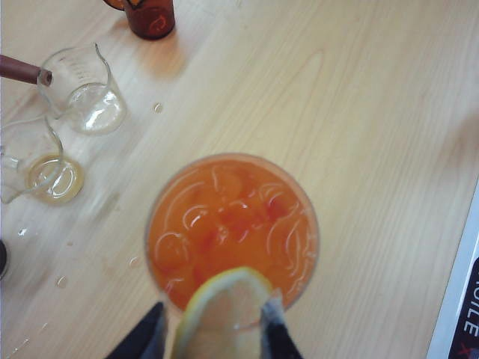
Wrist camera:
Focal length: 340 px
(1) Which way in the onboard image, up or down, gets the tool pointing at the lemon slice at pixel x=218, y=327?
Solution: down
(2) Project the fingertip-to-lemon slice at pixel x=218, y=327 vector onto the approach axis: how long is it (millimeters)? A rough figure will do. Digits only.
Solution: 8
